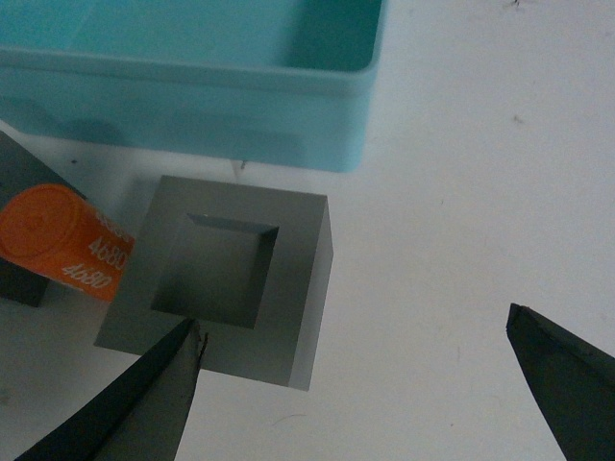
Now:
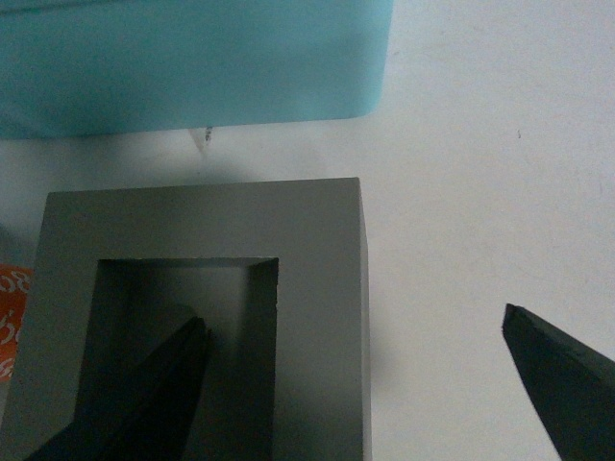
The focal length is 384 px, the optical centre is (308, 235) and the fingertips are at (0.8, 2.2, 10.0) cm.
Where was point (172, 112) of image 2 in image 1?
[223, 147]
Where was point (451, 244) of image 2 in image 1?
[386, 261]
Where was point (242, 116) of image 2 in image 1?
[268, 158]
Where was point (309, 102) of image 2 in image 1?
[312, 157]
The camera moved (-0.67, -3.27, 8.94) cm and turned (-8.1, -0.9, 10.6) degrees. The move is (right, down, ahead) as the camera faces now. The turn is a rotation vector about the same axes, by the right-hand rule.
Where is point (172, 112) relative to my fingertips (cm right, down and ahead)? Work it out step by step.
Same point in image 1: (223, 147)
Lens distortion: small
Corrected for the turn = (223, 147) rotated by (8.1, 0.9, -10.6) degrees = (206, 106)
Shift in x = 206 - 172 = 34 px
Pixels from centre = 206 - 308 = -102 px
Depth = (focal length · move right - pixels from centre · move ahead) / shift = (384 · (-0.67) - (-102) · 8.94) / 34 = (-257.28 - (-911.88)) / 34 = 654.6 / 34 = 19.3 cm
Right of the camera = (x - centre x) · depth / focal length = (172 - 308) · 19.3 / 384 = -6.8 cm
Down from the camera = (y - centre y) · depth / focal length = (112 - 235) · 19.3 / 384 = -6.2 cm
Offset = (right, down, depth) - fingertips = (-6.8, -6.2, 19.3) - (0.8, 2.2, 10.0) = (-7.6, -8.4, 9.3) cm
Between the fingers? no
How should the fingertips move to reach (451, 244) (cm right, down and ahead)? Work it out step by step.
Same point in image 1: (386, 261)
Lens distortion: small
Corrected for the turn = (386, 261) rotated by (8.1, 0.9, -10.6) degrees = (391, 191)
Shift in x = 391 - 451 = -60 px
Pixels from centre = 391 - 308 = 83 px
Depth = (focal length · move right - pixels from centre · move ahead) / shift = (384 · (-0.67) - 83 · 8.94) / (-60) = (-257.28 - 742.02) / (-60) = -999.3 / (-60) = 16.7 cm
Right of the camera = (x - centre x) · depth / focal length = (451 - 308) · 16.7 / 384 = 6.2 cm
Down from the camera = (y - centre y) · depth / focal length = (244 - 235) · 16.7 / 384 = 0.4 cm
Offset = (right, down, depth) - fingertips = (6.2, 0.4, 16.7) - (0.8, 2.2, 10.0) = (5.4, -1.8, 6.7) cm
Between the fingers? no
